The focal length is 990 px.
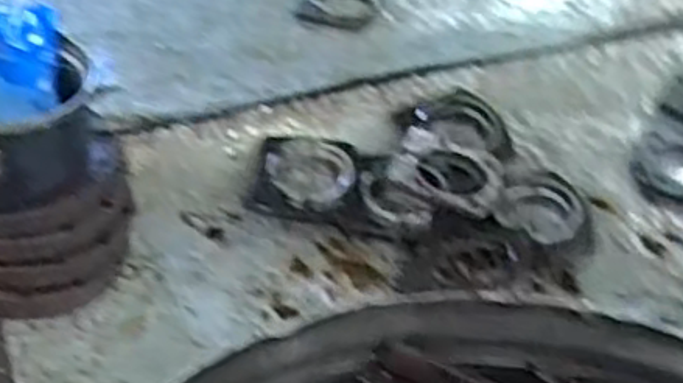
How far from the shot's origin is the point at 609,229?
138.3 centimetres

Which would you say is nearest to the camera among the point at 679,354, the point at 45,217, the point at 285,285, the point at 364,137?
the point at 679,354

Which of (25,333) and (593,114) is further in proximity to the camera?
(593,114)

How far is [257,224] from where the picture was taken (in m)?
1.349

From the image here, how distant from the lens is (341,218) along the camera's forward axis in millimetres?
1357

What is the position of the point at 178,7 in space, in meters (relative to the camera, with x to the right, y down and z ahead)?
(-0.296, -0.334, 1.785)

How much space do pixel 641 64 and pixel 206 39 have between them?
72.0 cm

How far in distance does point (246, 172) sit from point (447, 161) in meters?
0.287

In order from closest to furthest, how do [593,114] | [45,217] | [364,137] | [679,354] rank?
[679,354]
[45,217]
[364,137]
[593,114]

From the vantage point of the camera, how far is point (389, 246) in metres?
1.343

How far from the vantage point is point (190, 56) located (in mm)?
1640

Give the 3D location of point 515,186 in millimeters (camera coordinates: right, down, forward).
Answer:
(245, -7, 1422)

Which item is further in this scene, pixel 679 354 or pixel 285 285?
pixel 285 285

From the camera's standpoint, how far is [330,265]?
52.07 inches

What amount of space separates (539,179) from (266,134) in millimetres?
395

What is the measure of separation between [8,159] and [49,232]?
9.9 cm

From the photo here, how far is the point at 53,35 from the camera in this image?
116.6 centimetres

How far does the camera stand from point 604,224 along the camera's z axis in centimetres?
138.3

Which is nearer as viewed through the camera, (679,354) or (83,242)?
(679,354)

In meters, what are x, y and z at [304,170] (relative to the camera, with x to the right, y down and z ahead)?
(-0.053, -0.029, 1.391)

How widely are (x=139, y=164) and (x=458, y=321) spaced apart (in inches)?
30.50

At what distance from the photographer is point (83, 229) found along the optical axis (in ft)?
3.768

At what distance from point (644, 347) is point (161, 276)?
0.711 m
